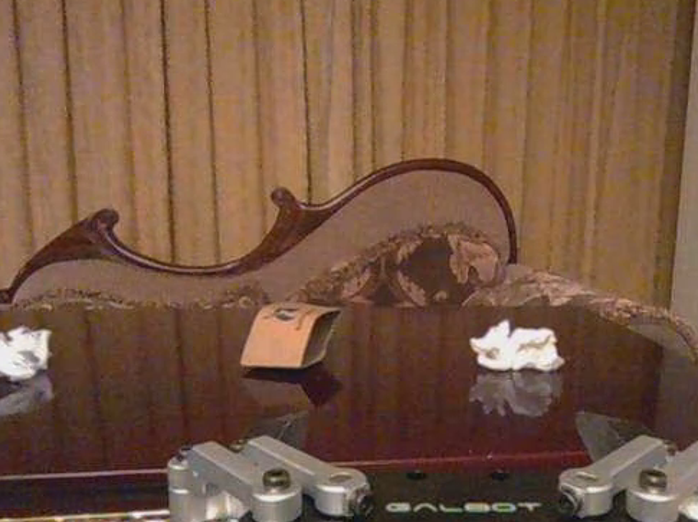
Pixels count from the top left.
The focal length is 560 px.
**Question:** will need to grip the small tan packet at [289, 332], how wide is it
Report lengths in metres. Digits only.
**Answer:** 0.076

**Question:** How far does the camera sit from the small tan packet at [289, 332], in metres? Digits only.
**Answer:** 0.501

